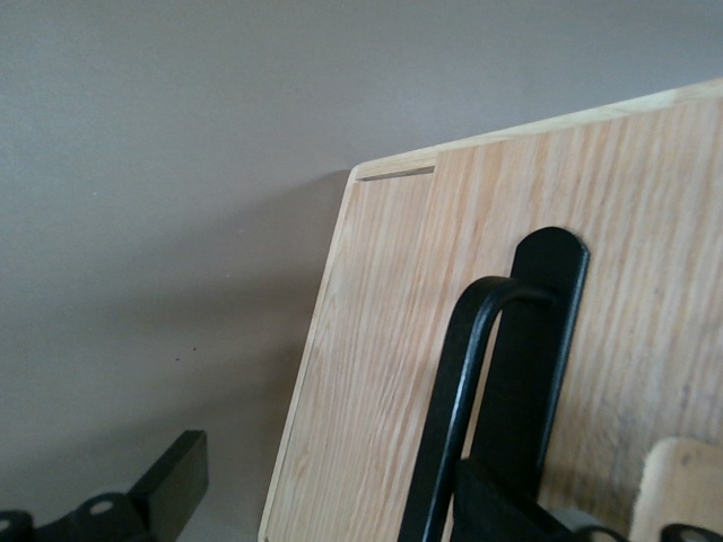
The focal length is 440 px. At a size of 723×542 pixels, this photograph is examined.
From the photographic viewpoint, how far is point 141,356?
31.8 cm

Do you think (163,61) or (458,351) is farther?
(163,61)

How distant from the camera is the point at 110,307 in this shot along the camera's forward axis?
305 millimetres

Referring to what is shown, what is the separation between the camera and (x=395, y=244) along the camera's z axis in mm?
281

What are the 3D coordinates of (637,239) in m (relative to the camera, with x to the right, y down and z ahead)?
(0.091, -0.012, 0.144)

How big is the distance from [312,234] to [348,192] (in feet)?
0.153

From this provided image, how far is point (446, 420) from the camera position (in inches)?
5.29

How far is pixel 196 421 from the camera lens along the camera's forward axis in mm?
343

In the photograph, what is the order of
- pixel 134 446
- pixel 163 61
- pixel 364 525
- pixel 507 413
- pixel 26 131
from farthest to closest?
pixel 134 446 → pixel 163 61 → pixel 26 131 → pixel 364 525 → pixel 507 413

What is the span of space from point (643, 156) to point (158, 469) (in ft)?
0.596

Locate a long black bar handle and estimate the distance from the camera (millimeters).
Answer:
[452, 395], 134 millimeters

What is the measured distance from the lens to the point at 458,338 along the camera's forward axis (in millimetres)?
139

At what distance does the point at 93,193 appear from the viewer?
292mm

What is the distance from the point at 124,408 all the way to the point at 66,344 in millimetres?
61

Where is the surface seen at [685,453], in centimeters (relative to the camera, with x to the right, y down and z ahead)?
(8.3, 4.6, 11.4)

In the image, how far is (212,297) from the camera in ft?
1.105

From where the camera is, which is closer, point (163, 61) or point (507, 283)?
point (507, 283)

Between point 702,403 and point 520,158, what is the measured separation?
0.397ft
